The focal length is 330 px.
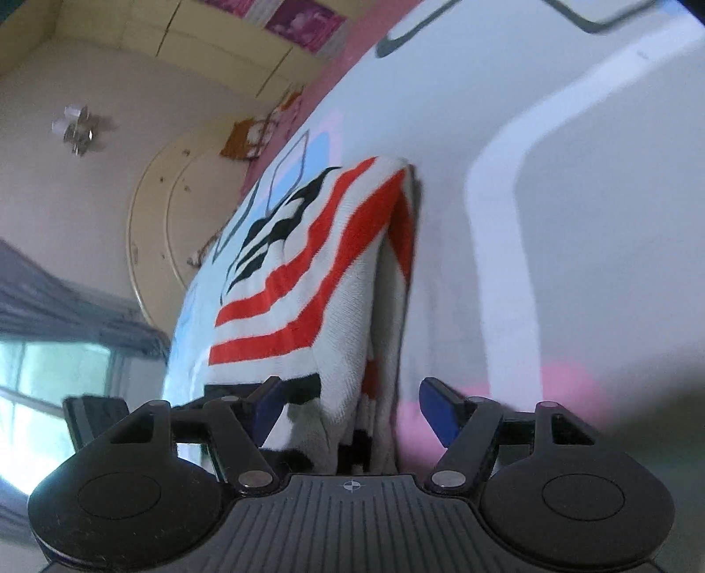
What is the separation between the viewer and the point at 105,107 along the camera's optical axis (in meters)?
1.401

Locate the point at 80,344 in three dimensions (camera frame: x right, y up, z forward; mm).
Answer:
(-1271, -185, 1119)

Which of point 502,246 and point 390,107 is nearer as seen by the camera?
point 502,246

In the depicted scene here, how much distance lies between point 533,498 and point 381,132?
0.285 metres

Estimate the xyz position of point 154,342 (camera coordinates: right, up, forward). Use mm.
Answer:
(-874, -167, 1239)

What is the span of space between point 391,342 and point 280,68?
272.0cm

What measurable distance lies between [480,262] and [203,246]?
164.2 cm

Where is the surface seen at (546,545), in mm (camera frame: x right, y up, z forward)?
(31, -39, 35)

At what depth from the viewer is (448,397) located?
0.338ft

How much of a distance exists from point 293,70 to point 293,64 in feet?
0.188

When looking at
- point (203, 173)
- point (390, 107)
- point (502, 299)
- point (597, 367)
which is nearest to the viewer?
point (597, 367)

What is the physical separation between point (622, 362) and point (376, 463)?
124 millimetres

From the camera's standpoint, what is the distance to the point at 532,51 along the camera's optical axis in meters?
0.139

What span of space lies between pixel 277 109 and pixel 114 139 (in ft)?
4.002

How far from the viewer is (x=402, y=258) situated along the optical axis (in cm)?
18.8

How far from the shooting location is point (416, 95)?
233 millimetres

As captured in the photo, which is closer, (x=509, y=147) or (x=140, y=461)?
(x=140, y=461)

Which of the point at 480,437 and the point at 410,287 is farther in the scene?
the point at 410,287

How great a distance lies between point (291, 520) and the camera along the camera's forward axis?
0.046 metres

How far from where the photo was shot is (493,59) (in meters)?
0.167

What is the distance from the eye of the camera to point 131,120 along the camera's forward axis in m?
1.518

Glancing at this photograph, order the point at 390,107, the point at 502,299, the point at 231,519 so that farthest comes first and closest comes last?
the point at 390,107, the point at 502,299, the point at 231,519

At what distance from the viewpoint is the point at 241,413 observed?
0.307 feet
